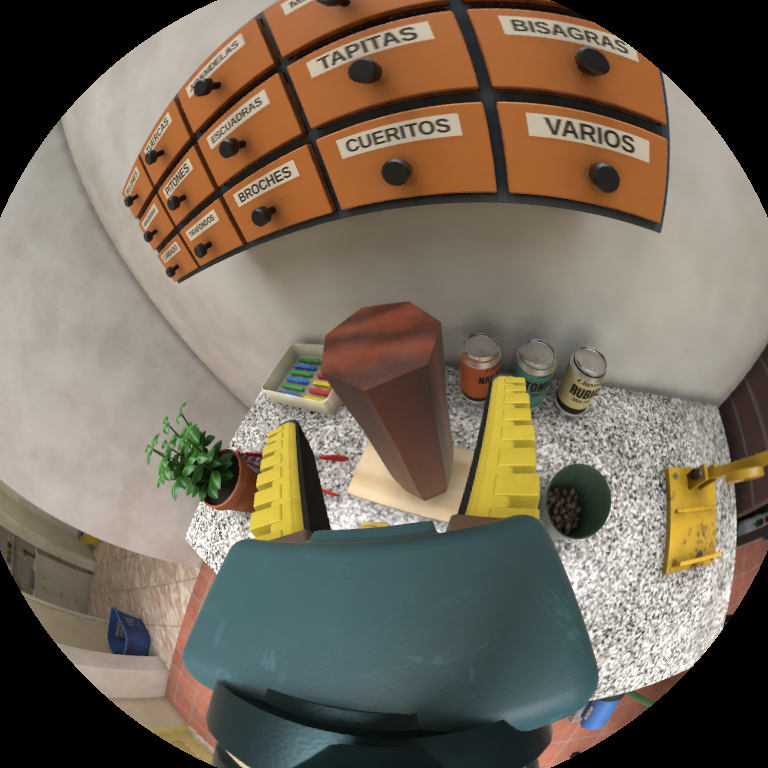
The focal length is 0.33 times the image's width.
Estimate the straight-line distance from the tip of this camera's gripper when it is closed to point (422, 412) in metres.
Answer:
0.03

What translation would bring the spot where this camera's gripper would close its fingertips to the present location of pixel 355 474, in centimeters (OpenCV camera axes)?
(-5.3, 12.9, 25.9)

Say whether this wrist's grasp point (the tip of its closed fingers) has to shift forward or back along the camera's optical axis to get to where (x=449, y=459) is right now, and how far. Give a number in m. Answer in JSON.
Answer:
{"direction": "forward", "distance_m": 0.139}

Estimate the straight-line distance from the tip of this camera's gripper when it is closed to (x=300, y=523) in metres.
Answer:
0.08

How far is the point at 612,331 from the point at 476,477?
1.416 ft

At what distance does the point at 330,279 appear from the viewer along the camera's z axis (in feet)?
1.43

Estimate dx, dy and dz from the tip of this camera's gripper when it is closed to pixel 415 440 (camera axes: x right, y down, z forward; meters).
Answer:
(0.019, 0.023, 0.053)

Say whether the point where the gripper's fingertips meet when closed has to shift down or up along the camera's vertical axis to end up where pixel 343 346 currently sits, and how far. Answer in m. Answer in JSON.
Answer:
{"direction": "up", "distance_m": 0.045}

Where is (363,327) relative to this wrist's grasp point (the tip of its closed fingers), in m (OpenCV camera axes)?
(-0.020, -0.059, 0.028)

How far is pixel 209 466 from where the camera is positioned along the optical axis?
1.011ft

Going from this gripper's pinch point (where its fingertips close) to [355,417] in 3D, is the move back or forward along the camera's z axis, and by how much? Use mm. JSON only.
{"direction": "forward", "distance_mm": 49}

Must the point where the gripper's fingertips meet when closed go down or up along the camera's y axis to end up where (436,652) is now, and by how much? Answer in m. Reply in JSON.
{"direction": "down", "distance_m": 0.019}

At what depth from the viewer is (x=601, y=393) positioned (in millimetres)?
363

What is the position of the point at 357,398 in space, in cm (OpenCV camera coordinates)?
(-1.6, 0.9, 14.9)

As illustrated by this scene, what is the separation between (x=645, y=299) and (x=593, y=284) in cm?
10.3

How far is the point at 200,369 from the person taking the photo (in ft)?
3.60

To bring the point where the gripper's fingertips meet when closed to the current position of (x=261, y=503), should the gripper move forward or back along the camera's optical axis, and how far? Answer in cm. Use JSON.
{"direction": "back", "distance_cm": 6.2}

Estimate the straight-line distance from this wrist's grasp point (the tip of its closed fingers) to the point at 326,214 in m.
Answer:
0.18

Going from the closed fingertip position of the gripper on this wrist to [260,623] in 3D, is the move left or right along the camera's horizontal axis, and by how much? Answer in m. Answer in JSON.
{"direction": "left", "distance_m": 0.029}

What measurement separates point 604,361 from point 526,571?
0.40 meters
